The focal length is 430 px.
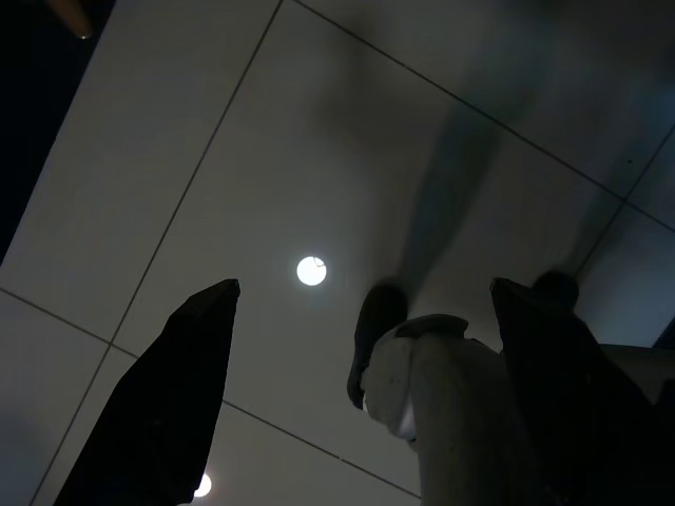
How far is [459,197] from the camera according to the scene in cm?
58.3

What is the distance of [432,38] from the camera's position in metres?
0.568

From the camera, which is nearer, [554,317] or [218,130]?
[554,317]

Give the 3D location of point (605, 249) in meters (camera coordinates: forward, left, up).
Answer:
(0.589, -0.365, 0.004)

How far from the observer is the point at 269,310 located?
60.1cm

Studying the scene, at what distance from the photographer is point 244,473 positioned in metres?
0.626

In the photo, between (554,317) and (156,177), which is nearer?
(554,317)

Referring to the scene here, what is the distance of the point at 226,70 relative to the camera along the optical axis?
570 mm

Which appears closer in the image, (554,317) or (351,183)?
(554,317)

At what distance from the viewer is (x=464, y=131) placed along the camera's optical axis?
57.7cm

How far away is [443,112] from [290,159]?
0.704 feet

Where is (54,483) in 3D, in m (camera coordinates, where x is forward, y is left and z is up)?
(0.637, 0.428, -0.345)

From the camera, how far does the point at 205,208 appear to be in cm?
59.2

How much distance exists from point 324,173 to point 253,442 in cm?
39.9

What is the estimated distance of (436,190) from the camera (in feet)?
1.912

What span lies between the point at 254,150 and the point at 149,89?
0.164 meters

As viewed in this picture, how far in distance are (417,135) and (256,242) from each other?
262 mm
